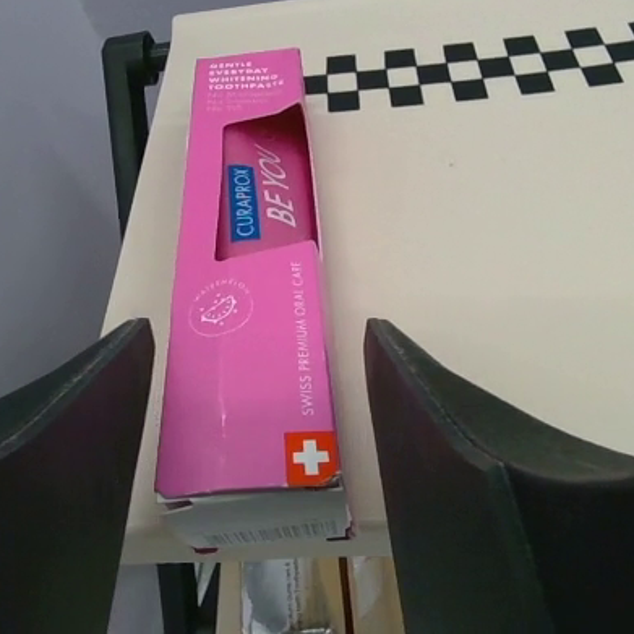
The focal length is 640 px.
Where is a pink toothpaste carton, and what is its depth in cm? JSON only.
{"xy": [250, 472], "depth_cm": 11.8}
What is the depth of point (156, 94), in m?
0.31
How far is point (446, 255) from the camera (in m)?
0.19
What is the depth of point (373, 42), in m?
0.27
